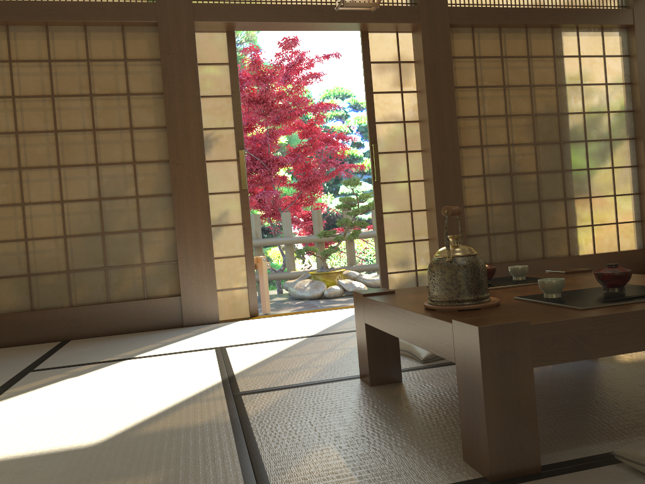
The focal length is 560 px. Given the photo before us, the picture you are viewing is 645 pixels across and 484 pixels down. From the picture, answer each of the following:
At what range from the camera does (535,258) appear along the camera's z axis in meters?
4.83

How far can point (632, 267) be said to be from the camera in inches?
197

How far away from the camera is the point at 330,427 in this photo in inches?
66.5

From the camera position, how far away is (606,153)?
16.4 feet

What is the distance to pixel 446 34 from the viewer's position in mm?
4554

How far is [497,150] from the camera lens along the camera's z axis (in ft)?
15.6

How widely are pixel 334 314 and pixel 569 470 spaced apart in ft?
9.33

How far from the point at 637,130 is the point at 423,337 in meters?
4.50

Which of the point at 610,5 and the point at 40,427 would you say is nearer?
the point at 40,427

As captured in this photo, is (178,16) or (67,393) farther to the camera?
(178,16)

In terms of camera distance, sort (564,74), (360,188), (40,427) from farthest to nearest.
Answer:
(360,188) > (564,74) > (40,427)

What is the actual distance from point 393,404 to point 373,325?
0.28 meters

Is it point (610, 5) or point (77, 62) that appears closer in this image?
point (77, 62)

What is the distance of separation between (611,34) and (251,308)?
4.01 metres

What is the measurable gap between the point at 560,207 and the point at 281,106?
3666 millimetres

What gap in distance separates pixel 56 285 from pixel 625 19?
521 centimetres

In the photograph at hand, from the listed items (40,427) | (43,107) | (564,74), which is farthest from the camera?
(564,74)

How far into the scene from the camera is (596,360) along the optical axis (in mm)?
2209

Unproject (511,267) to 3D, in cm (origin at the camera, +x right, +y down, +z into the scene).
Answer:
(73, 10, 216)

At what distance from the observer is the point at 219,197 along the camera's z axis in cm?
433

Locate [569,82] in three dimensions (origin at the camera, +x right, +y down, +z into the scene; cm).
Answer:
(217, -141, 492)

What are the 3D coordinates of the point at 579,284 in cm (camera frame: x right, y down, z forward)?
(88, 15, 192)

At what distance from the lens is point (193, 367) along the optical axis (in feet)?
8.82
